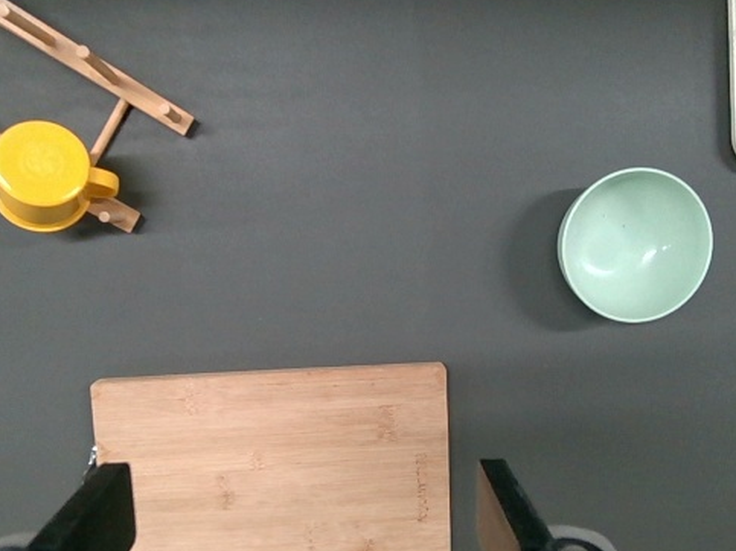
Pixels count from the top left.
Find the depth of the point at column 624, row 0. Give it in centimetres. 55.6 cm
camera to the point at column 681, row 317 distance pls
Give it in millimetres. 585 mm
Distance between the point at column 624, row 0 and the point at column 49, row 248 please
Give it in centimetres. 58.2 cm
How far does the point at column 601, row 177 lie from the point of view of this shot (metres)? 0.567 m
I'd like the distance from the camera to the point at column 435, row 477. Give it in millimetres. 565 mm
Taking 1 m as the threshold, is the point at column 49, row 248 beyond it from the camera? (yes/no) no
